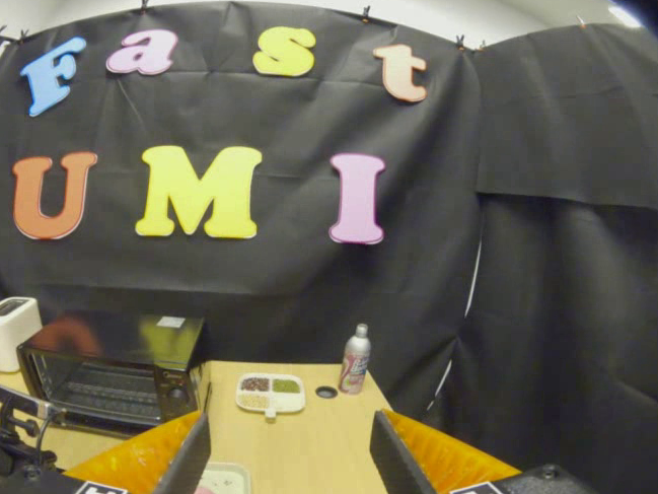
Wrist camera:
Question: What distance separates the point at column 188, row 161 from the camera? Use inches.
Answer: 34 in from the camera.

Question: How far is the point at column 161, row 297 from me, looking through this camera? Use inches.
Answer: About 33 in from the camera.

Question: In this picture, how far from the camera is the point at column 434, row 343? Use inches.
Answer: Looks like 41 in.

Question: Along the viewing direction, how far away is the point at column 322, row 232? Use inches.
Answer: Maybe 37 in.

Question: Is the camera more than 10 in away from the point at column 41, row 387? Write 1 for yes and 0 for no.
Answer: 1

Question: From where this photo was taken, how far away is the point at column 69, row 407? Use inches.
Answer: About 15 in from the camera.

Question: What's the depth to the point at column 43, row 201? Use inches.
Answer: I'd say 27 in.

